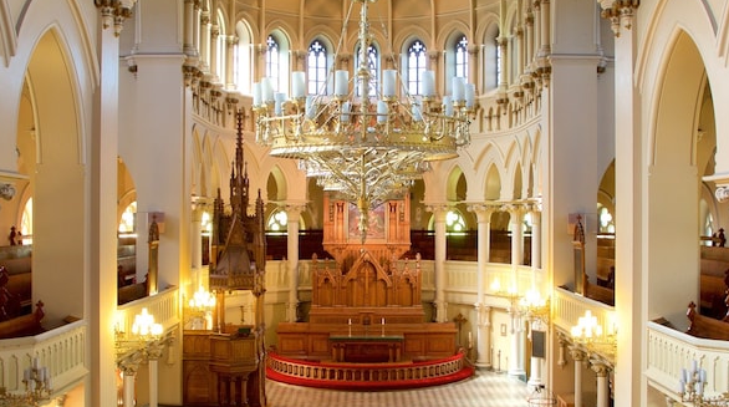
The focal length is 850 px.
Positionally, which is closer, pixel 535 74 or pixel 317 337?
pixel 535 74

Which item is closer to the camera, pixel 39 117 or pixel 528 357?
pixel 39 117

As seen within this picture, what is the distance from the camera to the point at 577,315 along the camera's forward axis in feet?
60.5

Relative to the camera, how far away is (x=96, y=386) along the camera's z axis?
48.1 feet

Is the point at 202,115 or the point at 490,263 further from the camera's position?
the point at 490,263

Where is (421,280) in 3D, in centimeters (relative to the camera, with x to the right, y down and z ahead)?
(209, 285, 3112)

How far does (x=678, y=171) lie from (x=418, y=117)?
14.5 feet

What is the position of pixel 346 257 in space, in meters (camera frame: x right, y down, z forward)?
(-0.65, 1.95, 30.61)

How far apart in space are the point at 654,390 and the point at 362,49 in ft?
24.8

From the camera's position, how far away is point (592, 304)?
1716 cm

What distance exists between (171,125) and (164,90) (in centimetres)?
88

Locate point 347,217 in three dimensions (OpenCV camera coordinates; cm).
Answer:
(-60, 51, 3063)

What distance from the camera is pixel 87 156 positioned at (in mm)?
14642

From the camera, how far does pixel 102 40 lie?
15.0 m

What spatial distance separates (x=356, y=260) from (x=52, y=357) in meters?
18.2

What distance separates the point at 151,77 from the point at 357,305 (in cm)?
1213

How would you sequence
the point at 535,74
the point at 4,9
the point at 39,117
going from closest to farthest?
the point at 4,9 → the point at 39,117 → the point at 535,74

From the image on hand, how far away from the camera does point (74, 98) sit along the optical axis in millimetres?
14176

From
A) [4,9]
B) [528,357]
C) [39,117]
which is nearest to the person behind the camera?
[4,9]

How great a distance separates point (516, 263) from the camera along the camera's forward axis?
26.8 m

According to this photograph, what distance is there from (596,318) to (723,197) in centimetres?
658

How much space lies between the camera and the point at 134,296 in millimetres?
19107

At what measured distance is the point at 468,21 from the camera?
1182 inches
